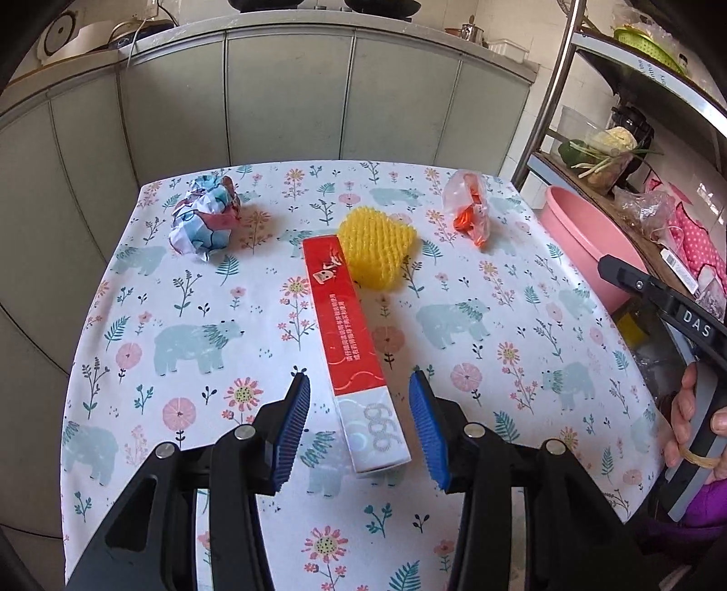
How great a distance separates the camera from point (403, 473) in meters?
0.130

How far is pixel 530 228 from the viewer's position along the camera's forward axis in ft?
1.015

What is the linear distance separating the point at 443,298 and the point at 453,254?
6.1 cm

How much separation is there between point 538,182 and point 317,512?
126.5cm

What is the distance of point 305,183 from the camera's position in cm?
28.8

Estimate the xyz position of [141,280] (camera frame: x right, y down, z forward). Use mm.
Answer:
(-186, -25, 180)

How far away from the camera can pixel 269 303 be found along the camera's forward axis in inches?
7.35

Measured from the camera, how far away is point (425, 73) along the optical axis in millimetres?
699

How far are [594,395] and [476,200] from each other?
0.213 meters

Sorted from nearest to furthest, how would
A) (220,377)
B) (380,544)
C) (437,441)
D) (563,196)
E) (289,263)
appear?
(437,441) < (380,544) < (220,377) < (289,263) < (563,196)

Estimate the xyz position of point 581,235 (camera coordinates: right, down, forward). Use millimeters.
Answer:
(270, -91, 259)

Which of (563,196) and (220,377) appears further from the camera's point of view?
(563,196)

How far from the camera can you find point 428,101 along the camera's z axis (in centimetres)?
79.5

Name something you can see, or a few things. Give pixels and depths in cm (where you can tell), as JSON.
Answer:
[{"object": "crumpled paper ball", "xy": [205, 218], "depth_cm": 17.6}, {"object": "yellow foam net", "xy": [376, 243]}]

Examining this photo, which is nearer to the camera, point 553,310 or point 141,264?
point 141,264

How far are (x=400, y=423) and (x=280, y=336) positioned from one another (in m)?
0.091

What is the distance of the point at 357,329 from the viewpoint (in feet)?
0.442

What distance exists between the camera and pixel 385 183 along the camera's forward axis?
30.9 cm
